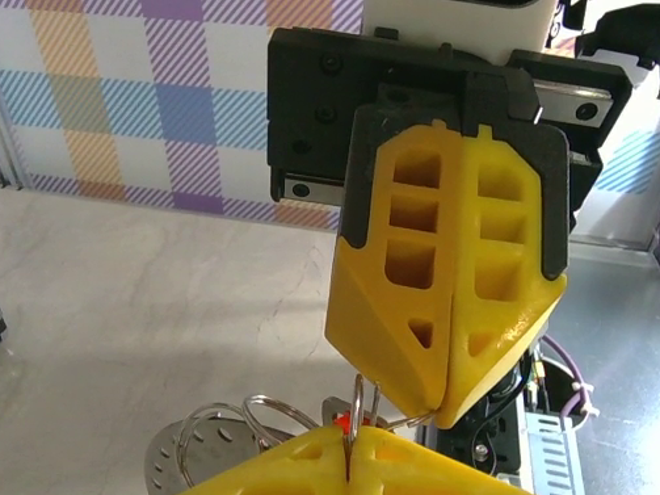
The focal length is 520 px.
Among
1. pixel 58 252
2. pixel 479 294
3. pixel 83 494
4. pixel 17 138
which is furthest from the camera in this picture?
pixel 17 138

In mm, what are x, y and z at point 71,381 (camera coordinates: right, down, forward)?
(-250, 130, 498)

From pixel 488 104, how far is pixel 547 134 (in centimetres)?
1.6

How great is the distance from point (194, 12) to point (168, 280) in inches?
14.14

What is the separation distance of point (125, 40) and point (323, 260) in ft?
1.385

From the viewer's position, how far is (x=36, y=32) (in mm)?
760

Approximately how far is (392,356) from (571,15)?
0.636ft

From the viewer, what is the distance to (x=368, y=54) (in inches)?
5.22

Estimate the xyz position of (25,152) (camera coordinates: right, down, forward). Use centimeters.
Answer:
(-51.3, -15.9, 88.0)

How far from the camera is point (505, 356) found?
10.2cm

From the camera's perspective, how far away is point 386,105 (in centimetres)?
12.8

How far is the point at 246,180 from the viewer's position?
2.679 ft

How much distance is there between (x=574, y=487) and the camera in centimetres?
41.4

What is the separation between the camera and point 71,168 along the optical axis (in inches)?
34.63

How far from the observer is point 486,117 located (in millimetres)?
124

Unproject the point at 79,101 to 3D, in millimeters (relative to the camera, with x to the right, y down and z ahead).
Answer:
(-387, -225, 807)

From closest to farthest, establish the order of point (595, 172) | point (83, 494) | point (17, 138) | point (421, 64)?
point (421, 64) < point (595, 172) < point (83, 494) < point (17, 138)

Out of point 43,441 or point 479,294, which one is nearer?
point 479,294

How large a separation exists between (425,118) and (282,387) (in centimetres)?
41.5

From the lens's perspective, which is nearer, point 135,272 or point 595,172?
point 595,172

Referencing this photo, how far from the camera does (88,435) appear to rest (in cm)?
44.8

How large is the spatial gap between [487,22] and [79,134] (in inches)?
33.17

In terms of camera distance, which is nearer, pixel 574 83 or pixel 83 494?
pixel 574 83
